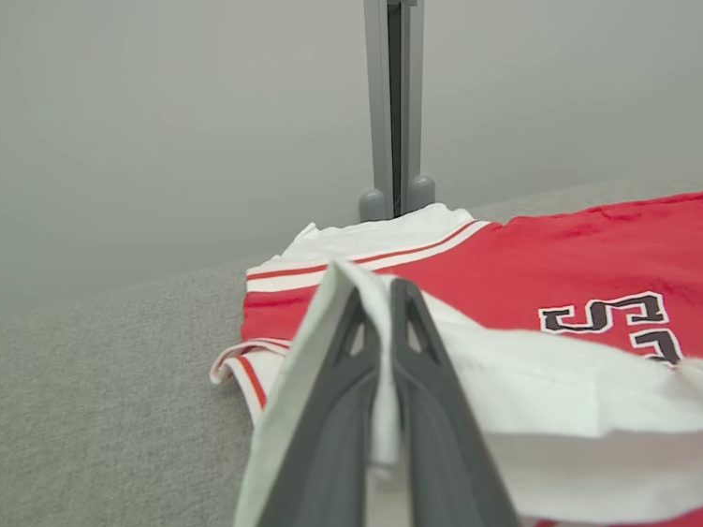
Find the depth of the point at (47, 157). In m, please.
Roughly 0.517 m from the viewpoint.

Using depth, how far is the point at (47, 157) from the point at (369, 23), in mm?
That's roughly 390 mm.

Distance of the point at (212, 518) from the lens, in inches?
It's 6.4 in away.

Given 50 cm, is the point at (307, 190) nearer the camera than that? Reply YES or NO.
NO.

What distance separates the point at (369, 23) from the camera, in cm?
Roughly 53.6 cm from the viewpoint.

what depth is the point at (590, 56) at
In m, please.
I'd say 0.639 m.

